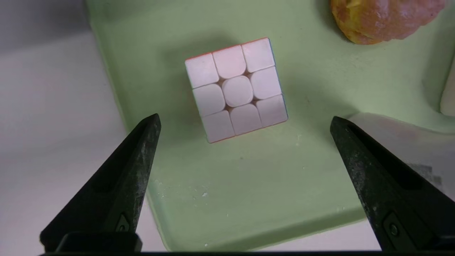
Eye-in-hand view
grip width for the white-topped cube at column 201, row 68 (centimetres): 1.8
